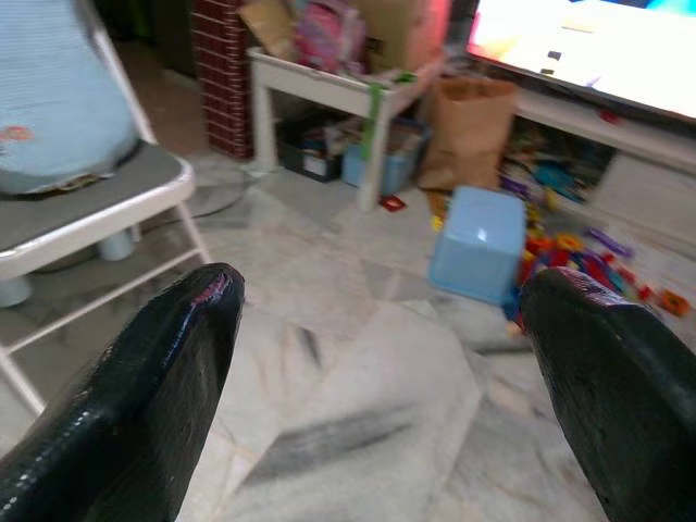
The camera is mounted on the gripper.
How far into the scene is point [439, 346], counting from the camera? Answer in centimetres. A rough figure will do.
108 centimetres.

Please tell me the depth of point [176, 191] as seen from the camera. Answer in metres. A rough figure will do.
0.81 metres.

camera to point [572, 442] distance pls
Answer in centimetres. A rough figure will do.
8 centimetres.

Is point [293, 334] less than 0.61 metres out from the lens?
No.

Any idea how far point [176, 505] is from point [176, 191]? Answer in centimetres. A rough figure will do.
81 centimetres.

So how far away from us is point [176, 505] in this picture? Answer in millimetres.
71 millimetres.

